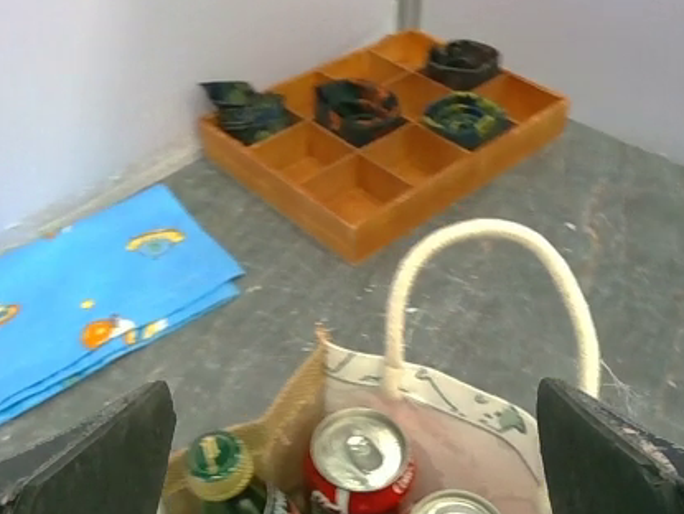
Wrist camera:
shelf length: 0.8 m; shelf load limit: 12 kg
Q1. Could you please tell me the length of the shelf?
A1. It is 0.8 m.

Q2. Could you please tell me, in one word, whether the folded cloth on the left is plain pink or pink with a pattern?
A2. Blue

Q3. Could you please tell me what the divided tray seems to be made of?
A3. The divided tray seems to be made of wood.

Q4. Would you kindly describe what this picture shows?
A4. A bag holding drink cans and a green-capped bottle sits between two dark gripper fingers, with a folded printed cloth and a compartment tray holding rolled-up dark patterned items on the grey surface behind it.

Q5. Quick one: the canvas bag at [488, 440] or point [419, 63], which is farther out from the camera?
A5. In this photo, of point [419, 63] and the canvas bag at [488, 440], the more distant one is point [419, 63].

